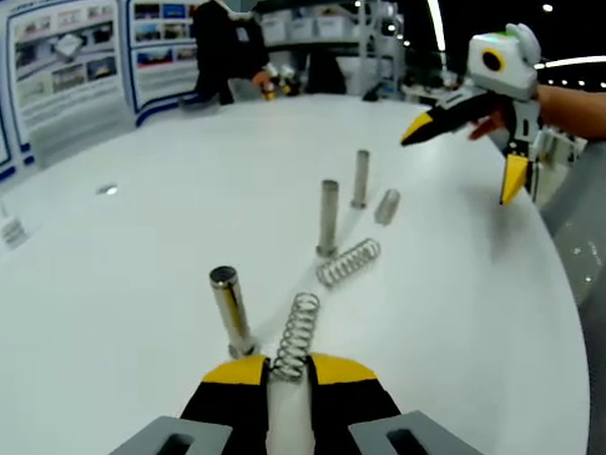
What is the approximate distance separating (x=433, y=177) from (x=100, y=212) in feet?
1.496

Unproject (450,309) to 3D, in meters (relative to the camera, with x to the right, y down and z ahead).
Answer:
(0.101, 0.054, 0.153)

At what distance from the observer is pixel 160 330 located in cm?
13.7

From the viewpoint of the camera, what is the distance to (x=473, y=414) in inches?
3.54

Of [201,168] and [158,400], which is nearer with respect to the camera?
[158,400]

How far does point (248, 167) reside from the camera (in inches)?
14.50

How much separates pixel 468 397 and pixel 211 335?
15.1cm

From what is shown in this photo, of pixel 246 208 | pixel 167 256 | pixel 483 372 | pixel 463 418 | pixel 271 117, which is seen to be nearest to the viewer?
pixel 463 418

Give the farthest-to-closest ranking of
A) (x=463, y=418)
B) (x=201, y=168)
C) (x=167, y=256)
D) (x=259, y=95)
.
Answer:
(x=259, y=95) → (x=201, y=168) → (x=167, y=256) → (x=463, y=418)

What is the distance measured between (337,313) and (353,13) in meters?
4.687

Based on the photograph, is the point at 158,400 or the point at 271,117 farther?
the point at 271,117

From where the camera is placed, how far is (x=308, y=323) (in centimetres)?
14.4

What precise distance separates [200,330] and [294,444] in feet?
0.282

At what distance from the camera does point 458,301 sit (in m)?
0.158

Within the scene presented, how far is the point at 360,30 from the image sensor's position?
1.684m

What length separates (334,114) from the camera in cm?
82.1

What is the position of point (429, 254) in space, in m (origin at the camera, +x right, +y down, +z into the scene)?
(0.106, 0.022, 0.202)

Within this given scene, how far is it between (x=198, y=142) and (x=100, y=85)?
5.695ft

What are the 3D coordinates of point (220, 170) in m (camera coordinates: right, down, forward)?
(-0.120, -0.084, 0.366)

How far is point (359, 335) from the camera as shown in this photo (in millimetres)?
141

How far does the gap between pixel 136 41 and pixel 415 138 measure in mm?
2311

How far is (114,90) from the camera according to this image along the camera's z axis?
1.442 m

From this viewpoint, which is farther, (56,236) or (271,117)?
(271,117)
